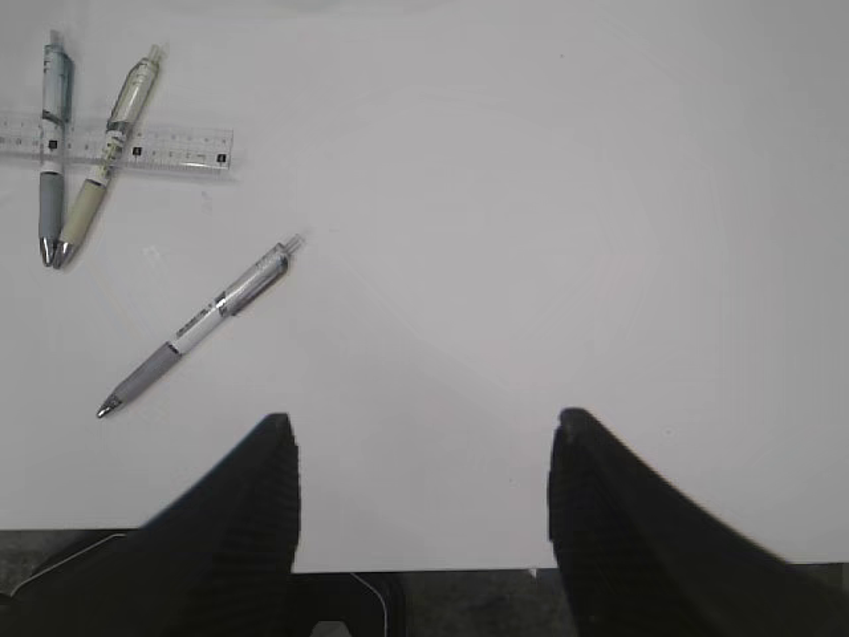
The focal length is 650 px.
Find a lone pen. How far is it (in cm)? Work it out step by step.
Pixel: (200, 325)
Opposite edges: (99, 417), (302, 240)
Size in pixels = √((302 - 99)² + (417 - 240)²) = 269 px
True size ≈ 15.0 cm
Distance = focal length · true size / size in pixels = 650 · 15.0 / 269 = 36.2 cm
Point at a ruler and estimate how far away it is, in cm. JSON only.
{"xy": [174, 145], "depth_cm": 39.3}
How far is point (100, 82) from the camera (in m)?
0.408
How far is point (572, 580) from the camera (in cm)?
10.6
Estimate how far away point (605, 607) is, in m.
0.091
